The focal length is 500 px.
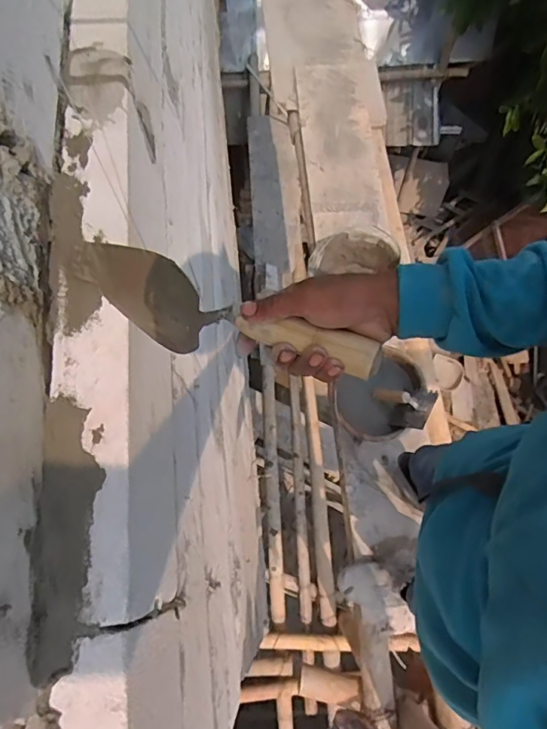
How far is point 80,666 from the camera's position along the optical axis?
15.67 inches

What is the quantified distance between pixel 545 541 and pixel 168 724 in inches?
16.05

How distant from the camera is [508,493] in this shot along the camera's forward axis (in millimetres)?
421

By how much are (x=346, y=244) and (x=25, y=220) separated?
103.2 centimetres

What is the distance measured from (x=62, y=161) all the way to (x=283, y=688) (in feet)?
8.799

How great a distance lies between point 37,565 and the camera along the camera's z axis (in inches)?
16.54

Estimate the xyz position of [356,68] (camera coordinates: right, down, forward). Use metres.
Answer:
(0.290, -1.040, 1.775)

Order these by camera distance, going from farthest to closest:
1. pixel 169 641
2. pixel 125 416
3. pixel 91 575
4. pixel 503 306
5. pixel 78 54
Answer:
pixel 78 54 → pixel 169 641 → pixel 125 416 → pixel 91 575 → pixel 503 306

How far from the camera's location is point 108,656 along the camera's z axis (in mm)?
400

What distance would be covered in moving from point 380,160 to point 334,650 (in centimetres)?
225.2

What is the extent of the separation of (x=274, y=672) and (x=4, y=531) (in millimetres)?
2558

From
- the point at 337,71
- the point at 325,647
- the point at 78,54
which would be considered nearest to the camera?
the point at 78,54

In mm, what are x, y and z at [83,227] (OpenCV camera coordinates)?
(-204, -147, 541)

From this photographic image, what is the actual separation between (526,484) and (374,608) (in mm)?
933

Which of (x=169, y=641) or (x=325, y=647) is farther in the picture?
(x=325, y=647)

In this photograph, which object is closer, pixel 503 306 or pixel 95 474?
pixel 503 306

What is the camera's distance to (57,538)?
0.429 metres

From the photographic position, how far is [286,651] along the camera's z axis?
255.6 cm

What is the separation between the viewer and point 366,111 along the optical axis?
1.715 metres

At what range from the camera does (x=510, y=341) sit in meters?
0.393

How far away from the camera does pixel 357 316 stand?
40.0cm

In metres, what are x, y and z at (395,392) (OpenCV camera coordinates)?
(0.296, 0.068, 1.219)

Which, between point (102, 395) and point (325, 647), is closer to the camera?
point (102, 395)
